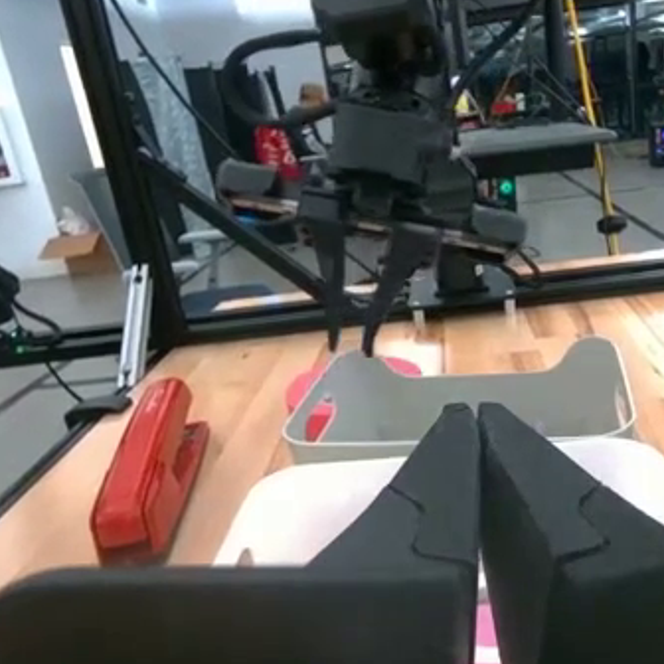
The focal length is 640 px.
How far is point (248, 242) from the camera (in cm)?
74.6
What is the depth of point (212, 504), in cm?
44.9
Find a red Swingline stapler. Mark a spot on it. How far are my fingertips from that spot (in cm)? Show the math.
Where the fingertips would meet: pixel (480, 431), depth ≈ 10.9 cm
Red Swingline stapler: pixel (147, 487), depth ≈ 40.1 cm
Forward = object depth − fingertip depth = 40.1 − 10.9 = 29.2 cm
Right of the fingertips ≈ -18.1 cm
Down from the fingertips ≈ 8.5 cm
Total distance = √(forward² + right² + down²) = √(29.2² + (-18.1)² + 8.5²) = 35.4 cm
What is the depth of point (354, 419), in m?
0.454
